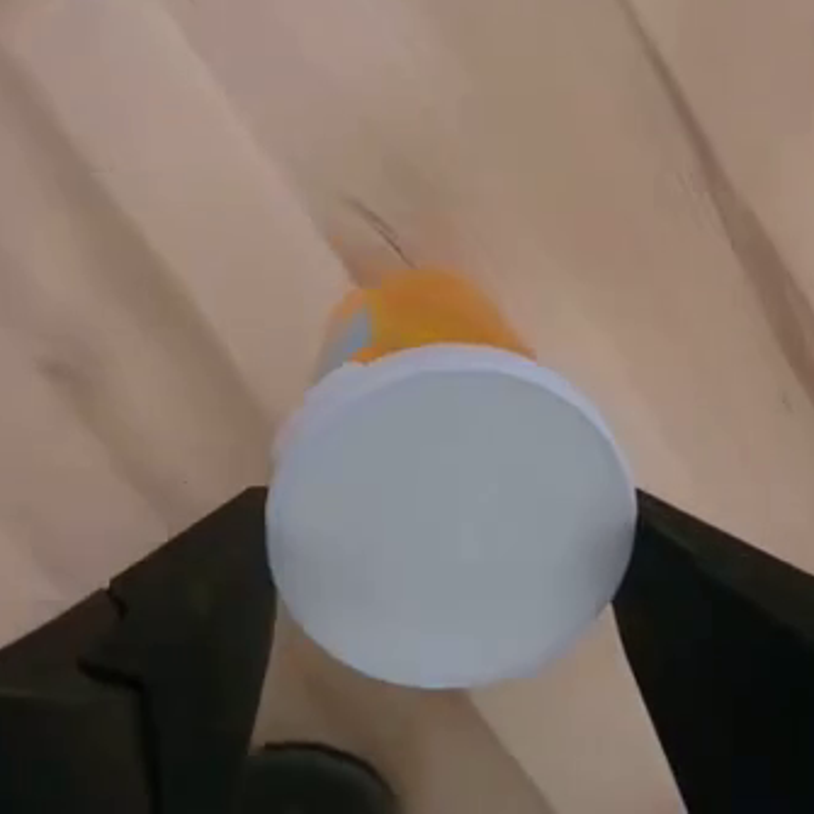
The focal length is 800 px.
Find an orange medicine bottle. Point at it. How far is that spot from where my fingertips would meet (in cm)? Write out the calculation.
Where the fingertips would meet: at (452, 517), depth ≈ 10.9 cm
Orange medicine bottle: at (450, 511), depth ≈ 9.3 cm
Forward = object depth - fingertip depth = 9.3 - 10.9 = -1.6 cm
Right of the fingertips ≈ -0.2 cm
Down from the fingertips ≈ -0.3 cm
Total distance = √(forward² + right² + down²) = √((-1.6)² + (-0.2)² + (-0.3)²) = 1.6 cm
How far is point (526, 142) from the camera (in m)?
0.19
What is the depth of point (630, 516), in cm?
9.4
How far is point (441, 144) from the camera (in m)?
0.20
